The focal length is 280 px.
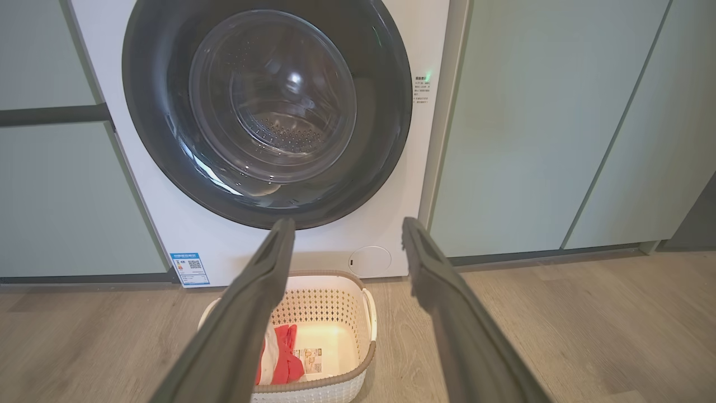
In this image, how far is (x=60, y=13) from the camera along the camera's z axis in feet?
1.283

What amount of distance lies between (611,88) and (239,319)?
2.542ft

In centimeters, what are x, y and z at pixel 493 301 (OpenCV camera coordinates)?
(35.4, 28.6, 70.7)

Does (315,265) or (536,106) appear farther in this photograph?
(315,265)

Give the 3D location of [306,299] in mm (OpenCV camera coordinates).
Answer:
(-111, 239, 610)

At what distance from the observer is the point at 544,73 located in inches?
20.29

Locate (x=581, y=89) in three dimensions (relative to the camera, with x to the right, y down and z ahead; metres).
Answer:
(0.453, -0.207, 0.541)

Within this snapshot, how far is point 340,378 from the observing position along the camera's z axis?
0.402m

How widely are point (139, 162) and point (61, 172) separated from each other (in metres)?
0.165

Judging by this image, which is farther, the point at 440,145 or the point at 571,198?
the point at 571,198

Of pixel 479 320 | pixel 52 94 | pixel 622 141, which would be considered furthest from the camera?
pixel 622 141

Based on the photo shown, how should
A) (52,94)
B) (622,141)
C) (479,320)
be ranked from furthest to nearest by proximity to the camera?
(622,141)
(52,94)
(479,320)

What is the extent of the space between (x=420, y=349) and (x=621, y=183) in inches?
25.62

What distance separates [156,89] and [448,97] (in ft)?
1.673

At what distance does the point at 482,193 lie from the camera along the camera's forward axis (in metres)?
0.636

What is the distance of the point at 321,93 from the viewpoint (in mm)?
492

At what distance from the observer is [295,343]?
1.935 feet

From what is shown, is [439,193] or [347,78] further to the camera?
[439,193]

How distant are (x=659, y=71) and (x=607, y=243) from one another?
0.479 metres

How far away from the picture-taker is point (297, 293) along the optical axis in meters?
0.601

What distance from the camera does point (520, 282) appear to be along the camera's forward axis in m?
0.764

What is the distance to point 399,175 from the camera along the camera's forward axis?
584 mm

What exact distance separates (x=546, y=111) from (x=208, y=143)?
2.218 feet
